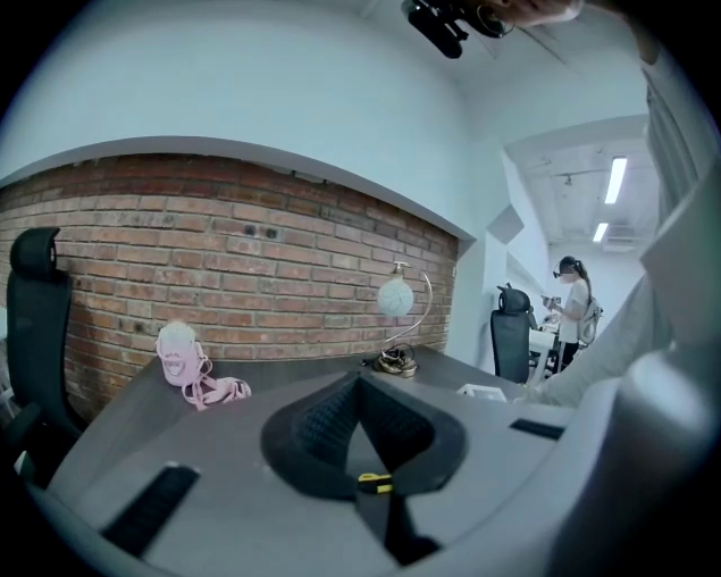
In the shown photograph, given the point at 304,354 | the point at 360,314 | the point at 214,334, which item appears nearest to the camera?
the point at 214,334

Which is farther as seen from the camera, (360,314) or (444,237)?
(444,237)

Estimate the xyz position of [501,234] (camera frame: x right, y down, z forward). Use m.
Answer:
(0.942, -0.362, 0.931)

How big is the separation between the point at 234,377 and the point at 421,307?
0.866 m

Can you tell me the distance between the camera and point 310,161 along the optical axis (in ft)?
1.467

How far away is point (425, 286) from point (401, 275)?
347 mm

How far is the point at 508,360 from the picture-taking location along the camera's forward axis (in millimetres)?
749

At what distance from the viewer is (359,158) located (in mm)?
503

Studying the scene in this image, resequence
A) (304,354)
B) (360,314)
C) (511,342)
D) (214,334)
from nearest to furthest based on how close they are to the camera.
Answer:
(214,334) → (304,354) → (360,314) → (511,342)

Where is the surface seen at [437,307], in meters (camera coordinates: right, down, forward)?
(0.456, 0.111, 0.959)

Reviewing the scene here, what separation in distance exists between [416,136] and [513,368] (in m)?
1.358

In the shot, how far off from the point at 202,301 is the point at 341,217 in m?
0.569

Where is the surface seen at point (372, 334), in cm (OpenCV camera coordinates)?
(5.5, 20.5, 74.7)

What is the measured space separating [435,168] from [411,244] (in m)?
0.401

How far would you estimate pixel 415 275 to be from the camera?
847 mm

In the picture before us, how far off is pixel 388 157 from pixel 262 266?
0.611 metres

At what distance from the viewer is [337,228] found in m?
0.633

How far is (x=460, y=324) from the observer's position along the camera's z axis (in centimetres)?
97.0

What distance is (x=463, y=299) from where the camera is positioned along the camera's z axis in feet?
3.169

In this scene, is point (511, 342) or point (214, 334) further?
point (511, 342)

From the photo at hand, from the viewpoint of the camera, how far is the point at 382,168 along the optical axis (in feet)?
1.800

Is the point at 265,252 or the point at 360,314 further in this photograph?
the point at 360,314

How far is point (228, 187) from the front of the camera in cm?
43.2
